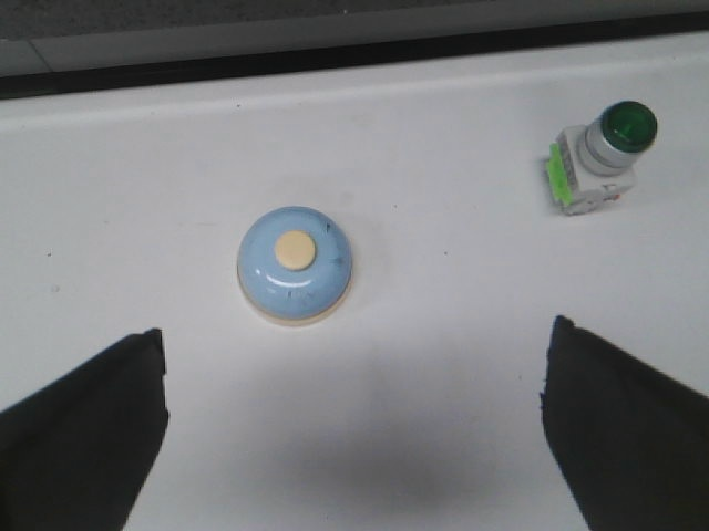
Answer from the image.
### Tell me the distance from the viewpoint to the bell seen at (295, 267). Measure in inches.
Around 10.5 in

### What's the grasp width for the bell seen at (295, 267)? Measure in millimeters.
Around 59 mm

